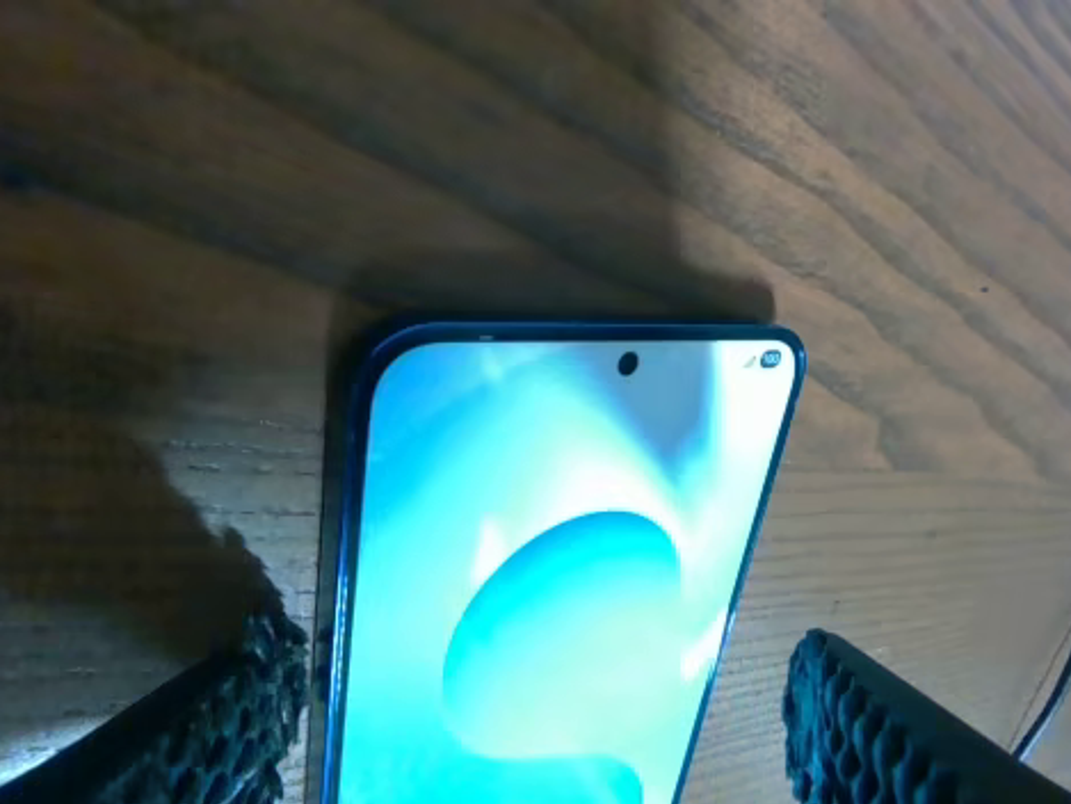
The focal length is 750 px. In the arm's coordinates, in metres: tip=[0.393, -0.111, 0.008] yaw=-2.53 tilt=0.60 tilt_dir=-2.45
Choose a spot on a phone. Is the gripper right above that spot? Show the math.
Phone: pixel (558, 569)
Spot straight below the gripper: (487, 625)
Offset right in the image ≈ 0.011 m
Offset up in the image ≈ 0.006 m
Image right, in the arm's axes = (cos(yaw), sin(yaw)) = (cos(-2.53), sin(-2.53)) = (-0.819, -0.574)
Image up, in the arm's axes = (-sin(yaw), cos(yaw)) = (0.574, -0.819)
Move = offset right × image right + offset up × image up = 0.011 × (-0.819, -0.574) + 0.006 × (0.574, -0.819) = (-0.006, -0.011) m
Goal = tip + move = (0.393, -0.111) + (-0.006, -0.011) = (0.387, -0.122) m
Distance to move = √((-0.006)² + (-0.011)²) = 0.013 m
Lined up (within 0.02 m)? 0.013 < 0.02, so yes
